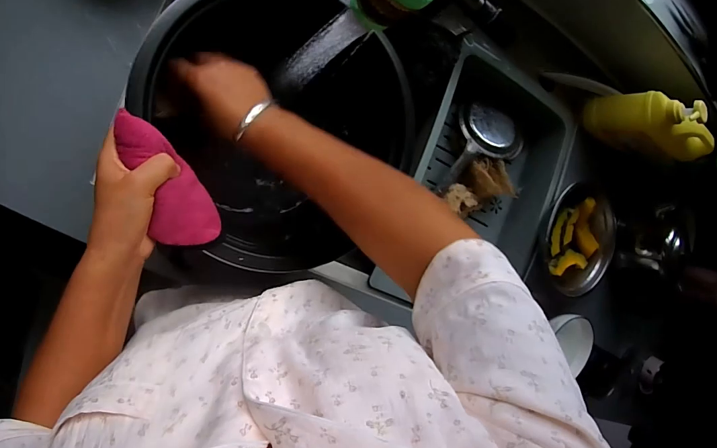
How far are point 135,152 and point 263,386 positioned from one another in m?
0.214

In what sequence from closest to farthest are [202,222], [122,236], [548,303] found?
[122,236], [202,222], [548,303]

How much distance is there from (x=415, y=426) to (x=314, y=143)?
0.254m

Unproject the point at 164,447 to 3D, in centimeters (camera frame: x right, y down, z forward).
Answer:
(-9.1, 11.4, 16.9)

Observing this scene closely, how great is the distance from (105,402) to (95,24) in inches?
18.38

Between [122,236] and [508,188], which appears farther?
[508,188]

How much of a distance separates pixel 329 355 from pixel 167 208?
17.8 cm

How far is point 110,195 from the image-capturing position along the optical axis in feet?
0.930

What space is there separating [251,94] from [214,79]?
3.9 centimetres

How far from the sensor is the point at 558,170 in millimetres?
632

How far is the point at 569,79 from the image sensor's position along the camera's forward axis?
23.07 inches

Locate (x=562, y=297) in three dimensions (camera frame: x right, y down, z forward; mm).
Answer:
(343, 114, 616)

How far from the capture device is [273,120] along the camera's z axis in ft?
1.243

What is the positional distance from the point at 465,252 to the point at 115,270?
267 millimetres

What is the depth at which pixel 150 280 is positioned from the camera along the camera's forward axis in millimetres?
583

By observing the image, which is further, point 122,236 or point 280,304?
point 280,304

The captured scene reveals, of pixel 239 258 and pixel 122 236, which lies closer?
pixel 122 236

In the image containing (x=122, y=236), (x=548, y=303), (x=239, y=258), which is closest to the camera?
(x=122, y=236)

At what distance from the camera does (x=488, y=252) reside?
0.289m

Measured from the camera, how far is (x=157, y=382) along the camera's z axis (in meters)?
0.208

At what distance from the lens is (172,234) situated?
0.319m

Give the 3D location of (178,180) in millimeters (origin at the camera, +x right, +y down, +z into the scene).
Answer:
(-152, -38, 330)

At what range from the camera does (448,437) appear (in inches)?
7.08
